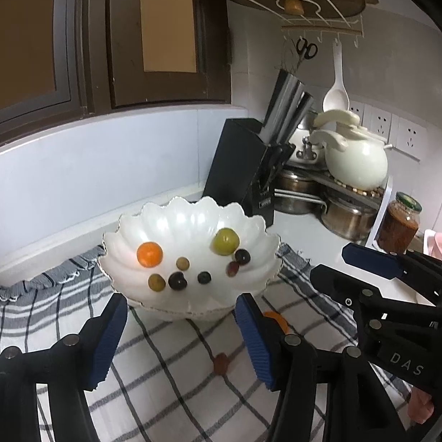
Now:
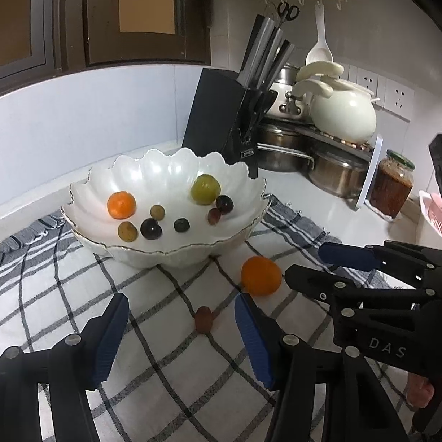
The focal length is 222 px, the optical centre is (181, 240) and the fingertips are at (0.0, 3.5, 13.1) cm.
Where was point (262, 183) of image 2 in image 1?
[277, 240]
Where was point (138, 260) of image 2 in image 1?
[166, 309]
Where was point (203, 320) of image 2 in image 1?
[220, 364]
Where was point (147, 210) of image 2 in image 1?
[173, 261]
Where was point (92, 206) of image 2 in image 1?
[124, 255]
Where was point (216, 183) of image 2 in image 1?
[236, 237]
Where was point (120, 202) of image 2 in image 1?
[149, 253]
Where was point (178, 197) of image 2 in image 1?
[200, 248]
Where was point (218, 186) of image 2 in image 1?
[237, 240]
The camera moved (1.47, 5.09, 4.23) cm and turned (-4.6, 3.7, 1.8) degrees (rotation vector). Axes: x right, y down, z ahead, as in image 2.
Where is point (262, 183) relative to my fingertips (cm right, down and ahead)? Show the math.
Match in image 1: (277, 240)
Lens distortion: too large to triangulate
Depth by eye ≈ 29.3 cm
Right of the camera ≈ 11.5 cm
Down from the camera ≈ -8.0 cm
From the fingertips = (right, down, depth) - fingertips = (11.5, -8.0, 29.3) - (0.0, 3.5, 13.1) = (11.5, -11.5, 16.2) cm
Is that point where the fingertips would close? no
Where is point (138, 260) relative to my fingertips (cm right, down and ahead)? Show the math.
Match in image 1: (166, 309)
Lens distortion: too large to triangulate
Depth by eye ≈ 21.6 cm
Right of the camera = (x - centre x) * depth / focal length = (138 - 181) * 21.6 / 222 = -4.2 cm
Down from the camera = (y - centre y) * depth / focal length = (260 - 240) * 21.6 / 222 = 1.9 cm
From the fingertips = (right, down, depth) - fingertips = (-4.2, 1.9, 21.6) - (0.0, 3.5, 13.1) = (-4.2, -1.6, 8.5) cm
Is that point where the fingertips would close? no
